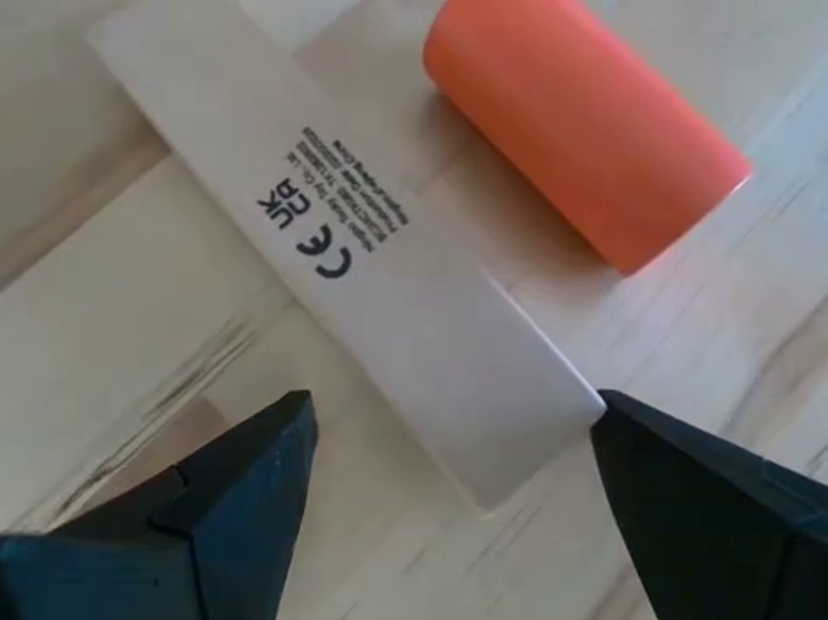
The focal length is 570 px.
Input: Which sideways direction should the gripper take to stay clear of the red cylinder at (586, 129)?
Output: left
Input: From the camera's view, does the red cylinder at (586, 129) sit to the right or to the left of the tan bar at (355, 264)?
Output: right
Input: To bring the red cylinder at (586, 129) over to the tan bar at (355, 264), does the robot need to move it down or up in the image?
Output: down
